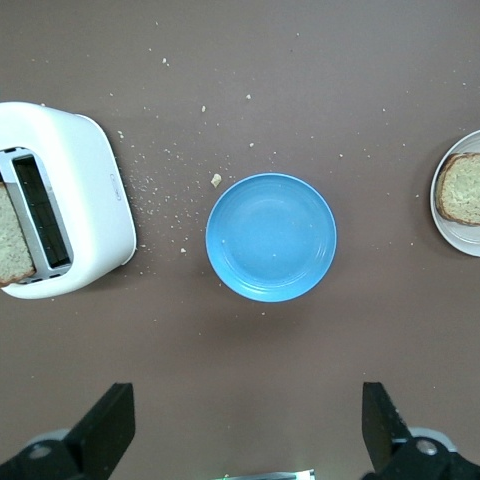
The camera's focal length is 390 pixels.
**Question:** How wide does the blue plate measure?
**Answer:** 0.197 m

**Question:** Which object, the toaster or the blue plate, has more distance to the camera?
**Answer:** The blue plate

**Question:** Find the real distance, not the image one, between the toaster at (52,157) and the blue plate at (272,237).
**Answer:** 0.313 m

